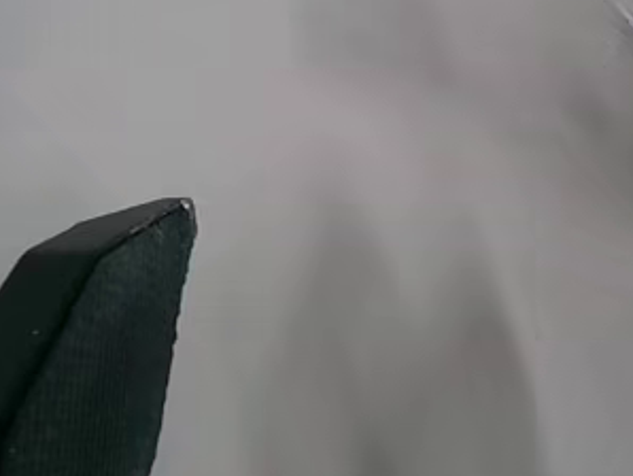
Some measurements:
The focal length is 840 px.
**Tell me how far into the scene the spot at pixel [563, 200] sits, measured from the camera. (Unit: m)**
The spot at pixel [563, 200] sits about 0.162m away.

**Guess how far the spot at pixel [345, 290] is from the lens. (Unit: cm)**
Around 14.8cm.

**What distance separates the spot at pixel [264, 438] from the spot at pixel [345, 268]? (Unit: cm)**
Estimated: 3.3cm.

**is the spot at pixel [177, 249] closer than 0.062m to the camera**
No.

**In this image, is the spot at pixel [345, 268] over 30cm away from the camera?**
No.

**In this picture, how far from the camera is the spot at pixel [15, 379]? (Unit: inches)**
Roughly 2.6in.

